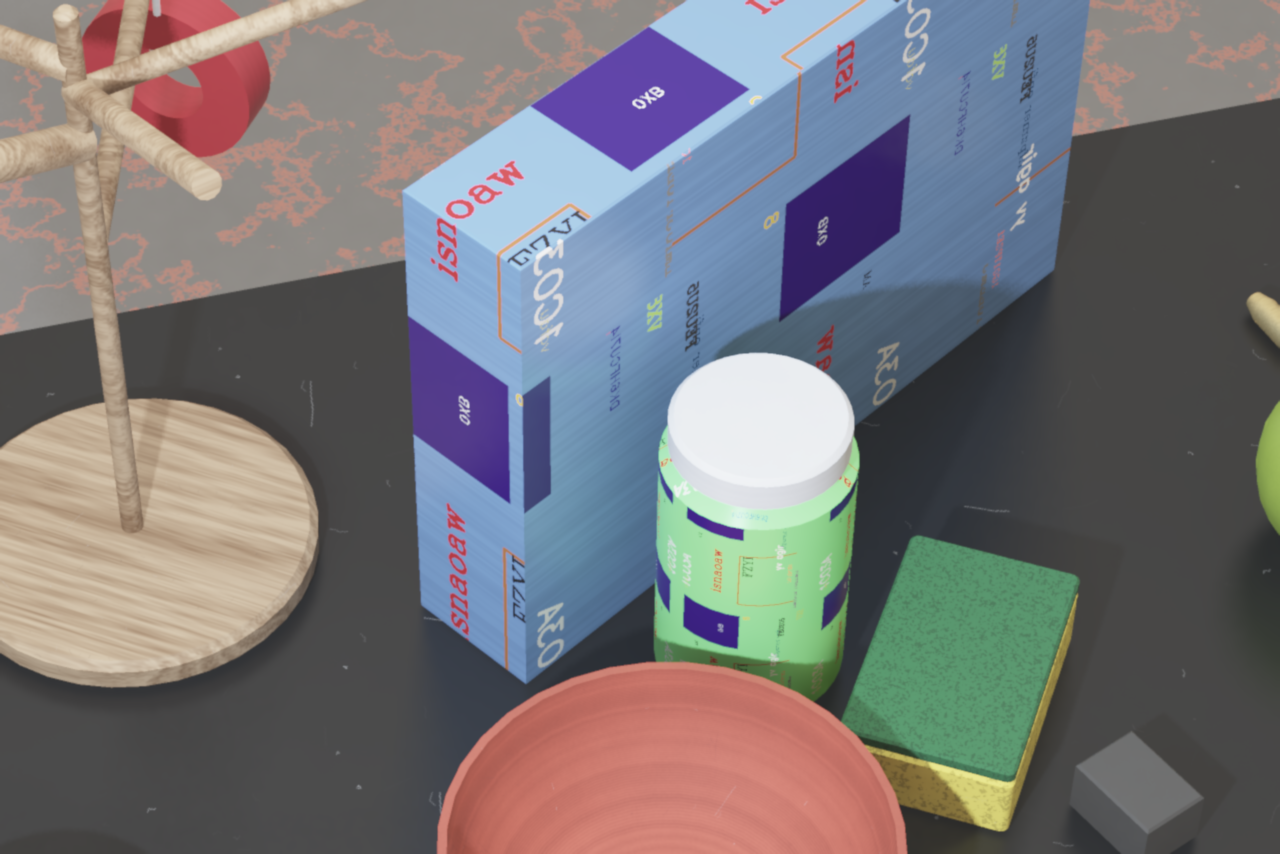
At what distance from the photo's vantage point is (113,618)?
4.216 ft

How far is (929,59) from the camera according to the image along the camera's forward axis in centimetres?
126.7

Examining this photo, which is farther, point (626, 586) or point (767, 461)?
point (626, 586)

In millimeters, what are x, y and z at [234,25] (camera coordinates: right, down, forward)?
(-131, -130, 1162)

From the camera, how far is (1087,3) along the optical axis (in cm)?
133.7

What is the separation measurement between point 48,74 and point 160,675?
0.23 m

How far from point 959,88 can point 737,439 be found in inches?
7.13

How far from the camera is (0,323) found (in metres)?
2.55

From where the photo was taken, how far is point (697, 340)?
124.7cm

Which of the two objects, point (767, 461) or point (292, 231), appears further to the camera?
point (292, 231)

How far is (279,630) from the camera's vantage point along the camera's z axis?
1301 millimetres

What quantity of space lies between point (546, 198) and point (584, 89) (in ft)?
0.18

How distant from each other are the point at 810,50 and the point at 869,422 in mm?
210

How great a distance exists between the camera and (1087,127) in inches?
106.96

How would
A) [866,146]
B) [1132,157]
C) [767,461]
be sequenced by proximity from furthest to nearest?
[1132,157], [866,146], [767,461]

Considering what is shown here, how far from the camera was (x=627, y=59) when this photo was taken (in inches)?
47.55

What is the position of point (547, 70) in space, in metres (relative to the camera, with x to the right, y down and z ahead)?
(-0.071, -0.274, 2.754)
